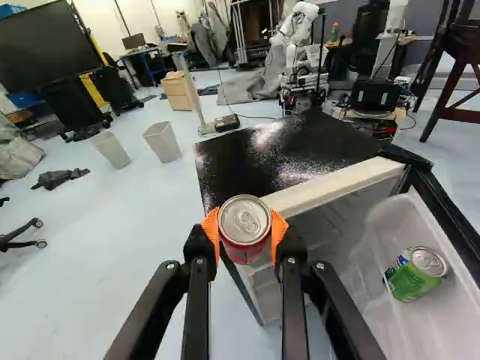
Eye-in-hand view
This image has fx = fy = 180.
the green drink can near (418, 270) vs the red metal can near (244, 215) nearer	red metal can
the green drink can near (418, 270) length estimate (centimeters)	11.4
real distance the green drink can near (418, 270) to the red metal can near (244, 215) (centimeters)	31.5
